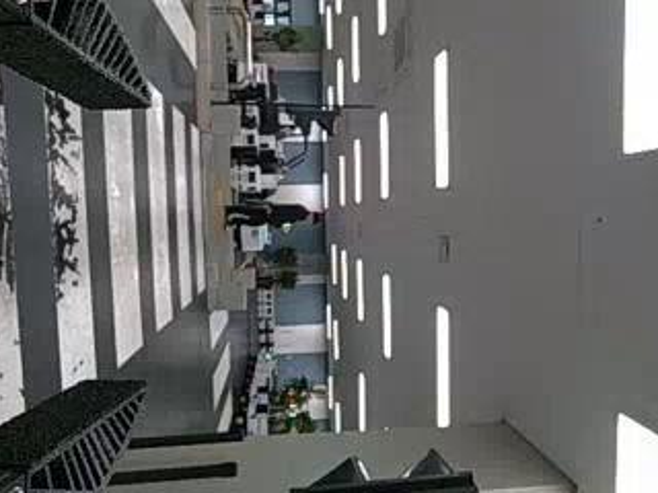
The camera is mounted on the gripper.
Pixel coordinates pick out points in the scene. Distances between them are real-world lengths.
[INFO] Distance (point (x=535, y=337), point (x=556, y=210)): 0.8 m
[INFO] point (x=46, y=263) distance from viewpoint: 2.2 m
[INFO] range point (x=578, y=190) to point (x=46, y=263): 2.8 m
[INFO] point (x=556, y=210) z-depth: 2.5 m
